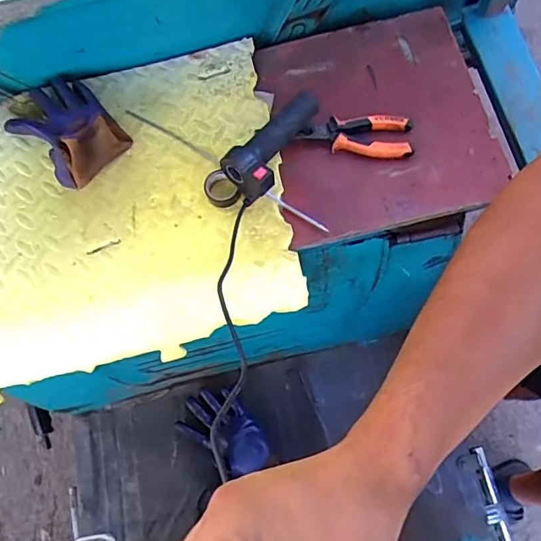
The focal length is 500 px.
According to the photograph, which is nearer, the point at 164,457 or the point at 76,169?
the point at 76,169

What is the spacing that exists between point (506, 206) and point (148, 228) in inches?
16.65

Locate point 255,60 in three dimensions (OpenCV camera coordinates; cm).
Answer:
(-2.1, -29.1, 68.1)

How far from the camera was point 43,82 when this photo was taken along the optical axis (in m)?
0.689

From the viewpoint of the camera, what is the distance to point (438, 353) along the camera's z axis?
0.286 metres

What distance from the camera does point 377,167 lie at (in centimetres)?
62.1

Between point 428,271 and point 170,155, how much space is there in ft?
1.290

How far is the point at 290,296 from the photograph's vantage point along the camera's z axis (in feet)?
2.017

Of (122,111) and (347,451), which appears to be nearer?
(347,451)

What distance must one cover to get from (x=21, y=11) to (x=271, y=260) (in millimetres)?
396

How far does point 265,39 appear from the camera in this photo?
2.290 ft

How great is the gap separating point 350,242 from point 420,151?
5.64 inches

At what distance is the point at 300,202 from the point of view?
0.624 metres

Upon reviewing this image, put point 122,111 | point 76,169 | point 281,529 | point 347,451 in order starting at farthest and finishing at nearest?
point 122,111
point 76,169
point 347,451
point 281,529

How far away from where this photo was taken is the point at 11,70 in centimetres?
65.0

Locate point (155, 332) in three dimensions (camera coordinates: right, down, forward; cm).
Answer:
(-14.1, 7.5, 61.4)

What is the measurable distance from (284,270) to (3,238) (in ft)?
1.186

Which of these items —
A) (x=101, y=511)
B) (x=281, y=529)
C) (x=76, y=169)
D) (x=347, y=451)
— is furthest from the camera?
(x=101, y=511)

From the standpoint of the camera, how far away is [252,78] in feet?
2.199

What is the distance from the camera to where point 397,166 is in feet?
2.024

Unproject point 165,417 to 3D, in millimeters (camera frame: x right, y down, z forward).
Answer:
(-202, 283, 967)

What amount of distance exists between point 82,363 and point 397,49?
1.924ft

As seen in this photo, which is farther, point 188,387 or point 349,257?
point 188,387
